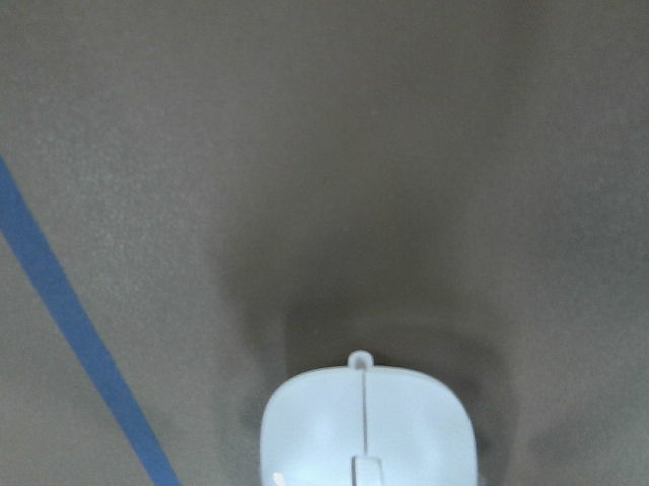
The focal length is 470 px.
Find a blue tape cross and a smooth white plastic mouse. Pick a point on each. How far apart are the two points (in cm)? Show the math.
Blue tape cross: at (18, 227), depth ≈ 11.2 cm
Smooth white plastic mouse: at (357, 424), depth ≈ 11.4 cm
Offset in the image plane ≈ 9.4 cm
Depth offset = 11.4 − 11.2 = 0.2 cm
Total distance = √(offset in the image plane² + depth offset²) = √(9.4² + 0.2²) = 9.4 cm
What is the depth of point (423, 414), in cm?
11.3
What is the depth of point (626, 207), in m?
0.099
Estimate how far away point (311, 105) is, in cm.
9.2
